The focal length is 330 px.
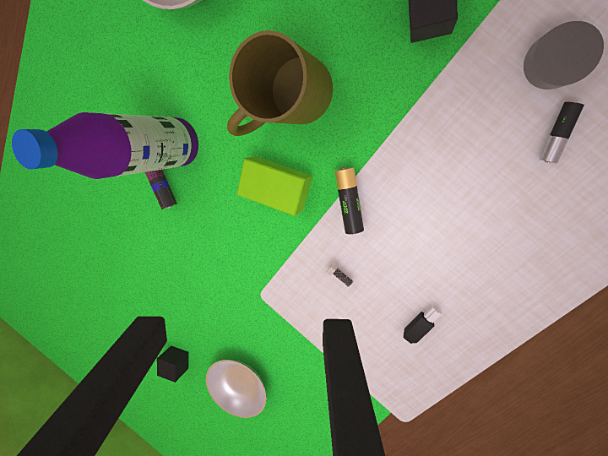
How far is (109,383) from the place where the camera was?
3.66 inches

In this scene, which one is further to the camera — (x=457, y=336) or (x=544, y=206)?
(x=457, y=336)

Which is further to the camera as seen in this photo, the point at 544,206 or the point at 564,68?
the point at 544,206

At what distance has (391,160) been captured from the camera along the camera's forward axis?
34.6cm

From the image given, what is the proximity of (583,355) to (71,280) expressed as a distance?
1.46 metres

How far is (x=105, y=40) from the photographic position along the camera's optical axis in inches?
16.19

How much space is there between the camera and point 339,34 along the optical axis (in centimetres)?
33.0

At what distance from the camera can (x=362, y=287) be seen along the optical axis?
39.4 cm

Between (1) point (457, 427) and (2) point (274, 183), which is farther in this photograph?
(1) point (457, 427)

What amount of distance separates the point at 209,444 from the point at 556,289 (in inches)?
22.00

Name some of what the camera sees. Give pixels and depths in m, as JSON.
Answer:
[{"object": "block", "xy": [274, 185], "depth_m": 0.359}, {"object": "plug", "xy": [420, 325], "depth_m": 0.370}, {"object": "cylinder", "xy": [563, 55], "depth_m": 0.260}, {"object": "mug", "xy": [276, 83], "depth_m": 0.358}, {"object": "bolt", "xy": [339, 274], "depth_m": 0.386}, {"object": "bottle", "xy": [108, 144], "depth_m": 0.292}]

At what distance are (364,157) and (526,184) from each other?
156 mm

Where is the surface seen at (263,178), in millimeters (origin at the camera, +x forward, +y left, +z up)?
(360, 44, 54)

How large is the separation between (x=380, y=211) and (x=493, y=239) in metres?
0.12

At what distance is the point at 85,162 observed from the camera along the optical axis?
285mm

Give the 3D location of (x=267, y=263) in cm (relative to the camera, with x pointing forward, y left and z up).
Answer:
(42.7, 4.7, -4.6)

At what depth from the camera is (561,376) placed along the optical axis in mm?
1132

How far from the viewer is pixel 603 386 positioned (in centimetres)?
110.0
